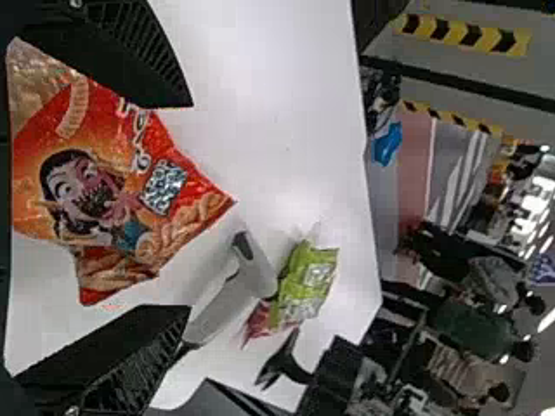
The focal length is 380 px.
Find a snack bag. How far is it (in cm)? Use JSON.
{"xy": [306, 274], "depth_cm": 67.7}
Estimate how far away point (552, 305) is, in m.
7.138
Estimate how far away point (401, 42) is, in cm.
247.5
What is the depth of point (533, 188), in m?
11.072
